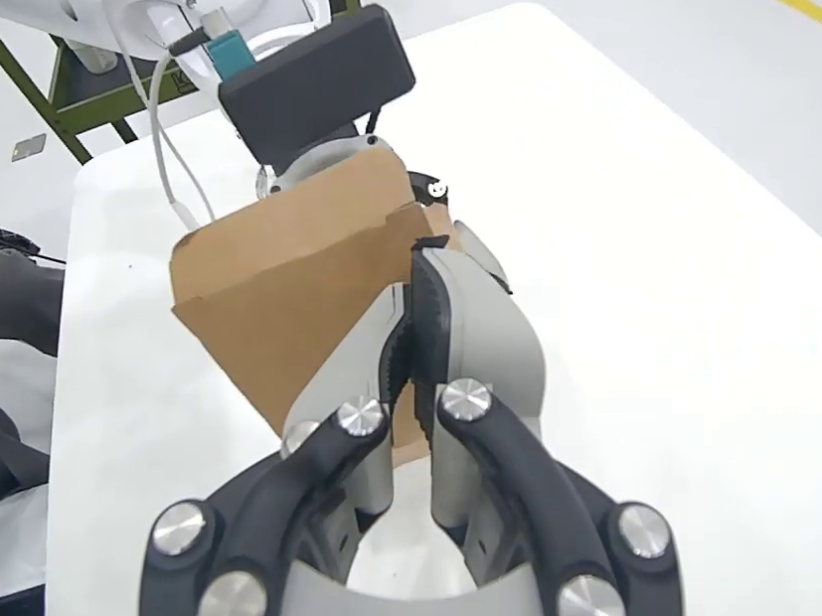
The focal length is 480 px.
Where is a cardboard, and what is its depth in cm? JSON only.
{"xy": [270, 285], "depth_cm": 14.4}
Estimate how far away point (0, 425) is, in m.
0.612
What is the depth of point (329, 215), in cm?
14.5
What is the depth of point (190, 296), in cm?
14.5
